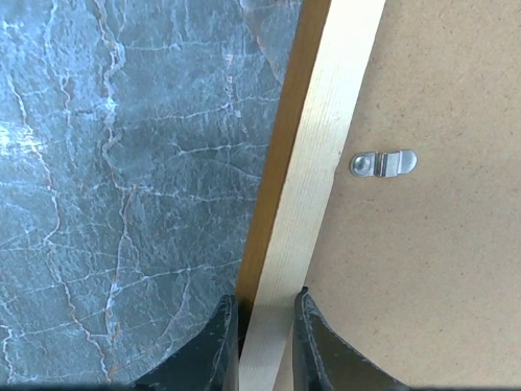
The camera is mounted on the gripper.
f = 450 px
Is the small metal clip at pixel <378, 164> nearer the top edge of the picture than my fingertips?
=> yes
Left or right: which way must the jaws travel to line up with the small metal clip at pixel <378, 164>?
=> right
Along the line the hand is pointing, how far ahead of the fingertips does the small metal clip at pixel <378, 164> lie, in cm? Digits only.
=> 3.0
